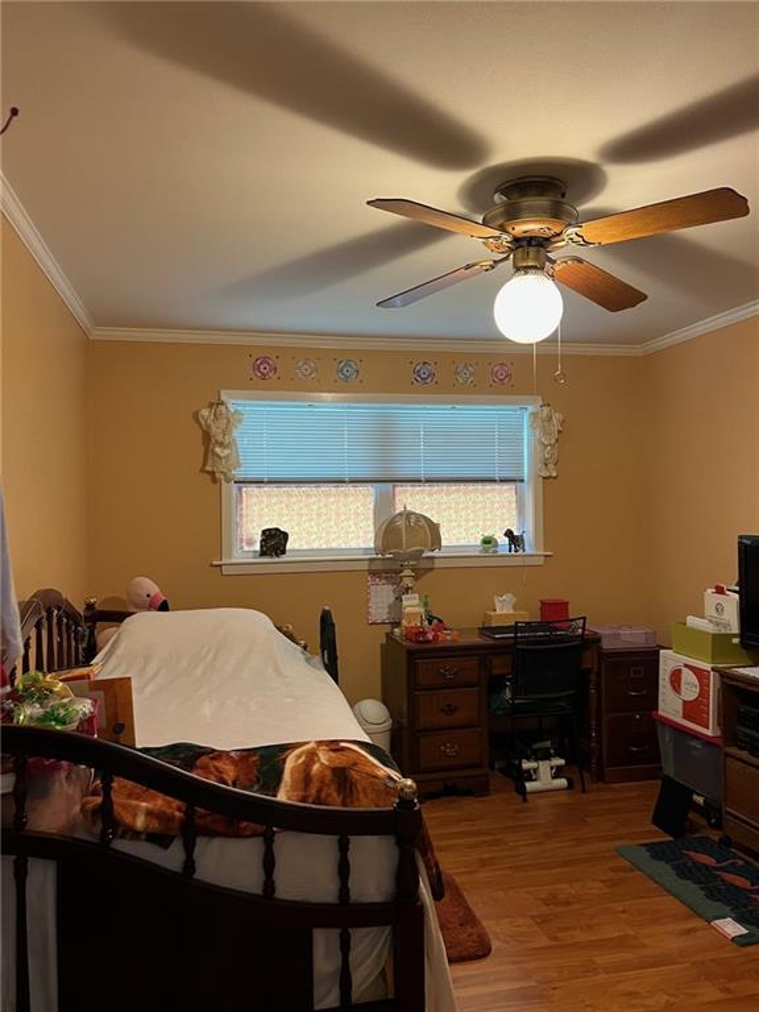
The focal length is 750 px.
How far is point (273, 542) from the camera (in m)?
4.379
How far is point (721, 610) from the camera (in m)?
3.561
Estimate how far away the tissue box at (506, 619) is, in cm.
446.5
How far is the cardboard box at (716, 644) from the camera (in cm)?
355.9
